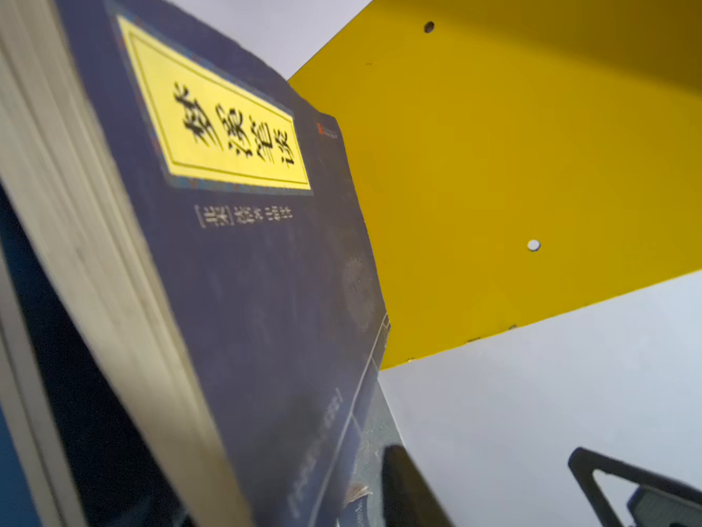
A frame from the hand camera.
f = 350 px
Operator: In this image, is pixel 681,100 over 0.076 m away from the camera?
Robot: yep
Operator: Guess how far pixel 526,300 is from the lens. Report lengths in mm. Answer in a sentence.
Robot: From where the picture was taken, pixel 526,300 is about 202 mm away.
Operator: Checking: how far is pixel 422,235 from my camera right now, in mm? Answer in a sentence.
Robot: The distance from the camera to pixel 422,235 is 218 mm.
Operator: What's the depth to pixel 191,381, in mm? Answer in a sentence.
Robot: Along the camera's viewing axis, pixel 191,381 is 58 mm out.
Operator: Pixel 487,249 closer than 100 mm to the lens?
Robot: nope
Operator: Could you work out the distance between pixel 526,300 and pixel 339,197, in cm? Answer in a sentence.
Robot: distance from pixel 526,300 to pixel 339,197 is roughly 11.2 cm
